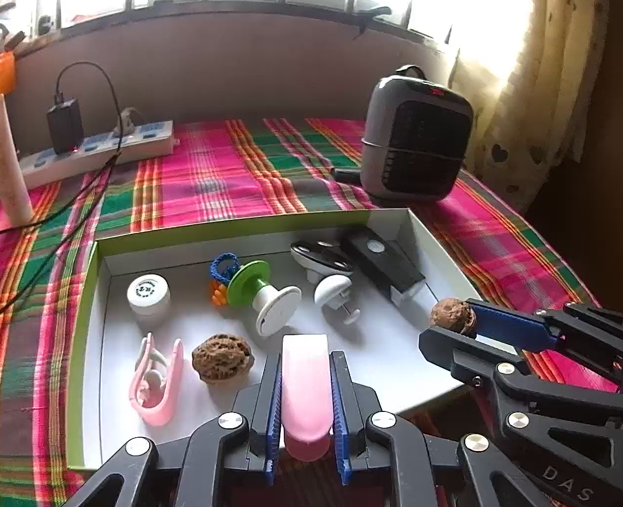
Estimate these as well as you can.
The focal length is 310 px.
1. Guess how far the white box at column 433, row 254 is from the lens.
Roughly 21.6 cm.
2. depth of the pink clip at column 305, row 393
It's roughly 9.4 cm from the lens.
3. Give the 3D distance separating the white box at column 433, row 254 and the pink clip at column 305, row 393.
approx 16.1 cm
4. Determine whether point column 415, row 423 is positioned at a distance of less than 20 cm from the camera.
Yes.
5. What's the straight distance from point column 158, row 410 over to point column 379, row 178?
Around 26.8 cm, point to point.
